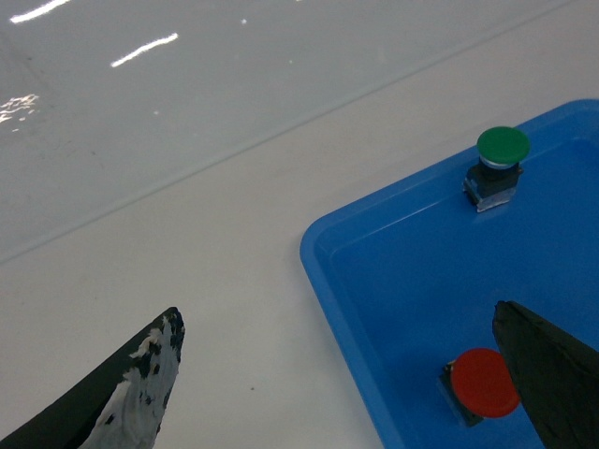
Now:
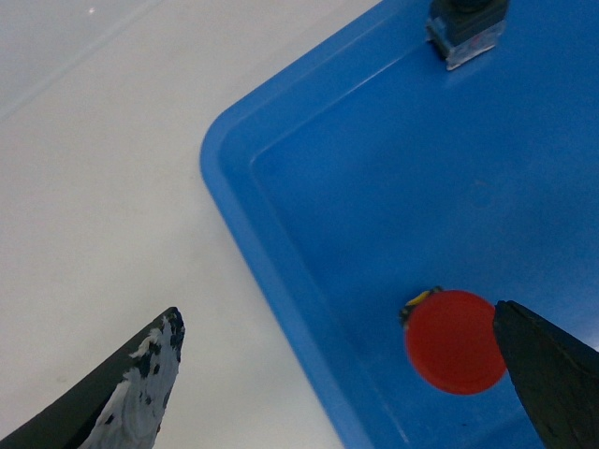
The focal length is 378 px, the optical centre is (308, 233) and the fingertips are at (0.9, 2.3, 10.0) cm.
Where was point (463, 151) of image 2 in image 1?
[487, 267]
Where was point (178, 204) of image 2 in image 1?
[271, 276]
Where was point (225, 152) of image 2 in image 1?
[319, 243]
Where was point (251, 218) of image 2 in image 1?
[334, 291]
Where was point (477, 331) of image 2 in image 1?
[502, 374]
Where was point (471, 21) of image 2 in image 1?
[494, 185]
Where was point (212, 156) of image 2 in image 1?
[310, 244]
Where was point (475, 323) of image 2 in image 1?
[500, 369]
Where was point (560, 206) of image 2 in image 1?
[557, 314]
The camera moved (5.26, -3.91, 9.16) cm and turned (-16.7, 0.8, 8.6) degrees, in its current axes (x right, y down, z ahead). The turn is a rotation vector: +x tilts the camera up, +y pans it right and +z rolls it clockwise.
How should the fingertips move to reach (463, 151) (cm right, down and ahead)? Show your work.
Same point in image 1: (487, 267)
Lens distortion: small, but the parallax is too slight for a reliable depth
Depth ≈ 23.3 cm
Right of the camera = (x - centre x) * depth / focal length = (463 - 308) * 23.3 / 378 = 9.6 cm
Down from the camera = (y - centre y) * depth / focal length = (151 - 233) * 23.3 / 378 = -5.1 cm
Offset = (right, down, depth) - fingertips = (9.6, -5.1, 23.3) - (0.9, 2.3, 10.0) = (8.7, -7.4, 13.3) cm
Between the fingers? no
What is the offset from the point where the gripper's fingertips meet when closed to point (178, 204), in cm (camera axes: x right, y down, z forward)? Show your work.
Same point in image 1: (271, 276)
Lens distortion: small
Without the rotation = (271, 276) rotated by (16.7, -0.8, -8.6) degrees = (264, 171)
Shift in x = 264 - 178 = 86 px
Pixels from centre = 264 - 308 = -44 px
Depth = (focal length * move right - pixels from centre * move ahead) / shift = (378 * 5.26 - (-44) * 9.16) / 86 = (1988.28 - (-403.04)) / 86 = 2391.32 / 86 = 27.8 cm
Right of the camera = (x - centre x) * depth / focal length = (178 - 308) * 27.8 / 378 = -9.6 cm
Down from the camera = (y - centre y) * depth / focal length = (204 - 233) * 27.8 / 378 = -2.1 cm
Offset = (right, down, depth) - fingertips = (-9.6, -2.1, 27.8) - (0.9, 2.3, 10.0) = (-10.5, -4.4, 17.8) cm
Between the fingers? no
